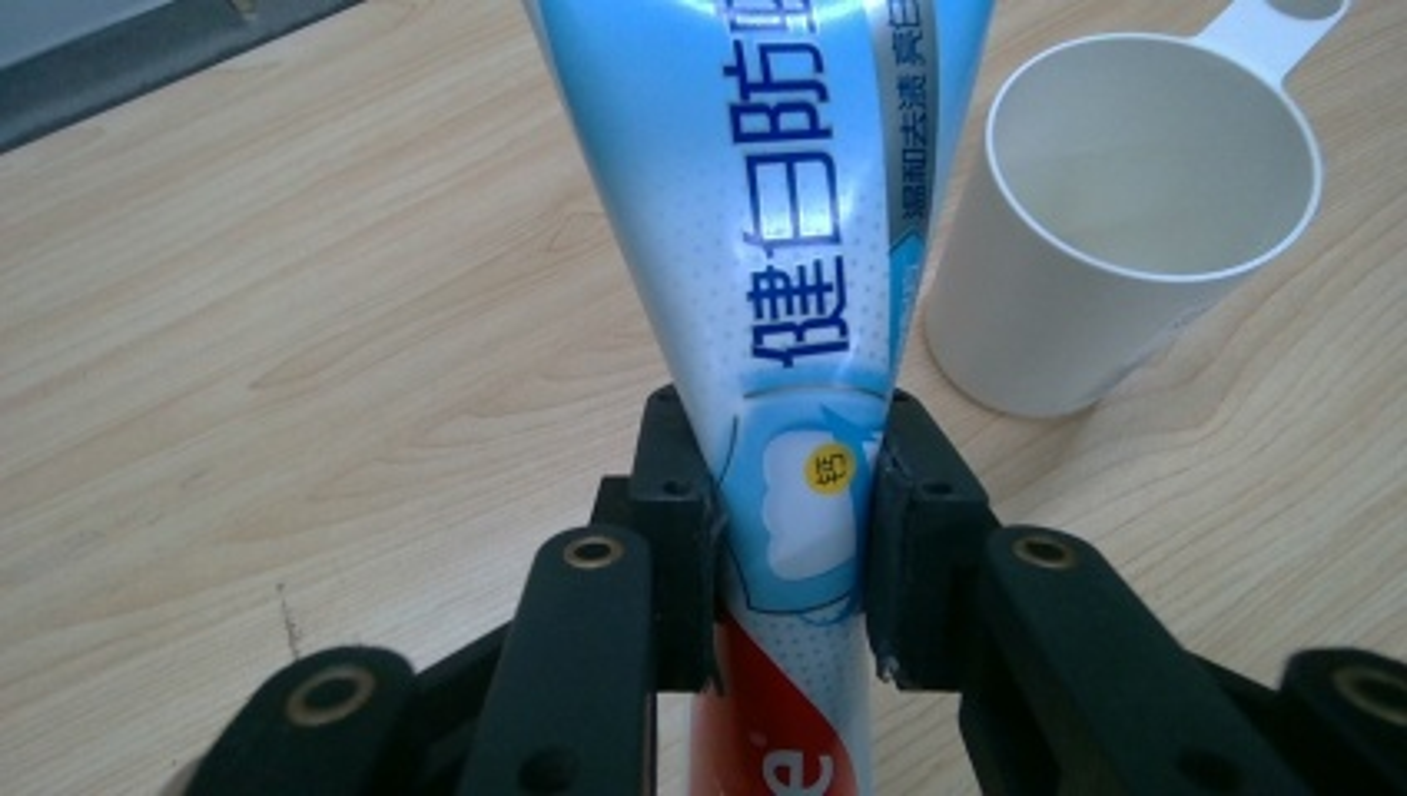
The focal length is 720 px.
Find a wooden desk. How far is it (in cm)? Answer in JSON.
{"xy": [333, 333], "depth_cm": 28.3}
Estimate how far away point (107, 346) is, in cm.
28.9
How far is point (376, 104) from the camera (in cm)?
33.1
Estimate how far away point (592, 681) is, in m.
0.055
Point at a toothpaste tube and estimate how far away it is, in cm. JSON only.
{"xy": [781, 250], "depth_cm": 7.7}
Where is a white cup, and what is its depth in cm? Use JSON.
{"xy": [1126, 213], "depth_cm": 22.8}
